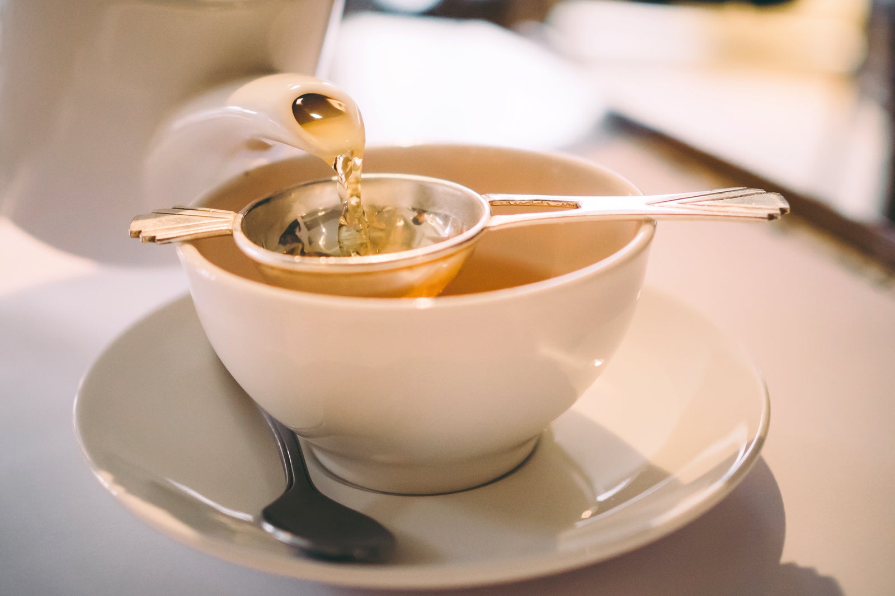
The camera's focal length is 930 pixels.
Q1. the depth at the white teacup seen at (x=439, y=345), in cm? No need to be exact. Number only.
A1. 18

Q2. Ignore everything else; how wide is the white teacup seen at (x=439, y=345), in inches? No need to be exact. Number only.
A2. 3

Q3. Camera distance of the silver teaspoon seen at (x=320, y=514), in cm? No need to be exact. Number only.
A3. 19

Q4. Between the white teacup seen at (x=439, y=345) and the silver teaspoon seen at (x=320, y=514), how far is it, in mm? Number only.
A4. 44

